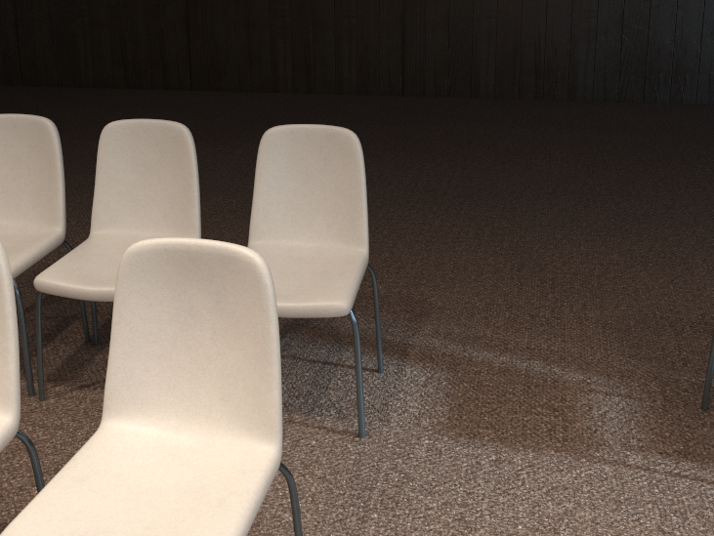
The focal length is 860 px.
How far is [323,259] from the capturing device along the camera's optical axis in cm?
298

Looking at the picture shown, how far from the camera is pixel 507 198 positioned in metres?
5.07

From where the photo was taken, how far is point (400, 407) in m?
2.99

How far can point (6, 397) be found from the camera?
2.03 meters

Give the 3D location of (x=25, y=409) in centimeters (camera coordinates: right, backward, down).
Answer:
(-113, -296, 48)

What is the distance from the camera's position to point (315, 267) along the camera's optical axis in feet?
9.60

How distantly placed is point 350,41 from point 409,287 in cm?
455

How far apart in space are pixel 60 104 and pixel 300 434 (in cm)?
594

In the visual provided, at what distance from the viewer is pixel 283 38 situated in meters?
7.98

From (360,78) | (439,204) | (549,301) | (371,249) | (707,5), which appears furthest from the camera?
(360,78)

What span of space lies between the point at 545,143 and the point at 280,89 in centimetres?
296

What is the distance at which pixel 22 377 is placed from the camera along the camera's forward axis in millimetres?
3153

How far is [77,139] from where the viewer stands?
6.51 meters

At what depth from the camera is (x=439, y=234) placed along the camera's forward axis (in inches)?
178

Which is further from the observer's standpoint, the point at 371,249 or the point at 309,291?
the point at 371,249

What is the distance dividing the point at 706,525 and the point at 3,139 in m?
2.68

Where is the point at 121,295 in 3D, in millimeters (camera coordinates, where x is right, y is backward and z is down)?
(-536, -1952, 62)

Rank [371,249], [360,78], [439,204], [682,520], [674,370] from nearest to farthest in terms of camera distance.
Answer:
[682,520]
[674,370]
[371,249]
[439,204]
[360,78]

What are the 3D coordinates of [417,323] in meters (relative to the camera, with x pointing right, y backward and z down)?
(0.24, -3.57, 0.22)

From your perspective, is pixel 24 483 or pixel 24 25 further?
pixel 24 25

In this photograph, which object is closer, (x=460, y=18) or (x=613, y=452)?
(x=613, y=452)

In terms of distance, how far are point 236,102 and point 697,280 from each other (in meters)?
4.91

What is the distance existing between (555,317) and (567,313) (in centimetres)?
7
